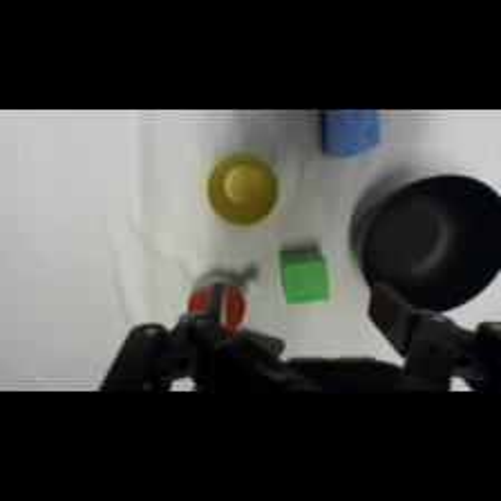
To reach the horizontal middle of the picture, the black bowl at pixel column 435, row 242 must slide left.
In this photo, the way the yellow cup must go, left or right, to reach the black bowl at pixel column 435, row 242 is right.
